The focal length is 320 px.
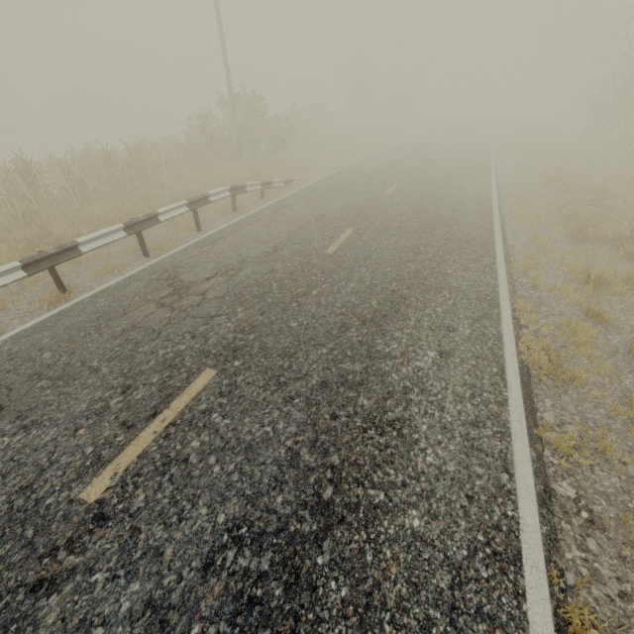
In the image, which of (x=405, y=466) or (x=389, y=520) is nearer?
(x=389, y=520)

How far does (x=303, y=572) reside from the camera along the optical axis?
2.39 m

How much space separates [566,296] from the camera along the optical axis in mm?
5984

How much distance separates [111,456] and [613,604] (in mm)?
4422

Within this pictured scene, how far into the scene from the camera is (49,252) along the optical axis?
18.4 feet

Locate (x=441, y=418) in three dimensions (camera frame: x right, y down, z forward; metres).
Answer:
(1.40, 1.14, 3.56)

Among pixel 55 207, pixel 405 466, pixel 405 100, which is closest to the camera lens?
pixel 405 466

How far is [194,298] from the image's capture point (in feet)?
18.6

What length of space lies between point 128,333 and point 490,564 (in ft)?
16.9

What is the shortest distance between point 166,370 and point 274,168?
1532 centimetres

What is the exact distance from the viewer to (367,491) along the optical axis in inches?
114

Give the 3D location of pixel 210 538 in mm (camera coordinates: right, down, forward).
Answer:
(-860, 1787, 2559)

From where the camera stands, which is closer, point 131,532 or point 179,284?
point 131,532

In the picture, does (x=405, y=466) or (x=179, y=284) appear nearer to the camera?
(x=405, y=466)

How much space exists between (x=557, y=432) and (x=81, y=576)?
470cm

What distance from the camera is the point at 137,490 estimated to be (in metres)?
2.87

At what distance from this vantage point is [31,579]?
7.68 feet

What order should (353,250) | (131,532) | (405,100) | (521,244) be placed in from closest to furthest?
(131,532) → (353,250) → (521,244) → (405,100)

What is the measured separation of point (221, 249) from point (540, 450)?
7.03 meters

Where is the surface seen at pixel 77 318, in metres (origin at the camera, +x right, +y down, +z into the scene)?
(-4.00, 0.02, 5.30)

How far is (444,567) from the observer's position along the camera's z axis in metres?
2.45

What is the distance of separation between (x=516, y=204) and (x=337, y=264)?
858 cm
